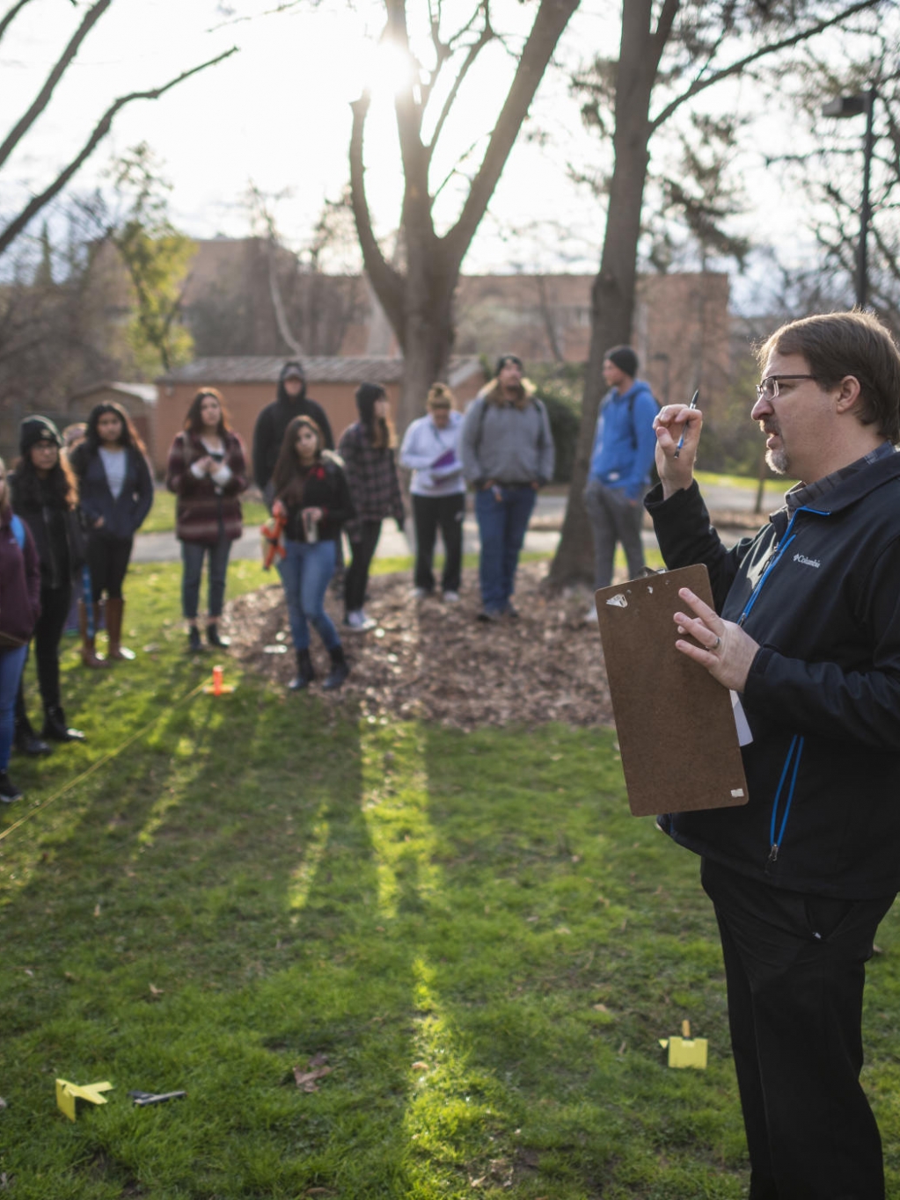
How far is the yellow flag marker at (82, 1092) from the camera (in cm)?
331.2
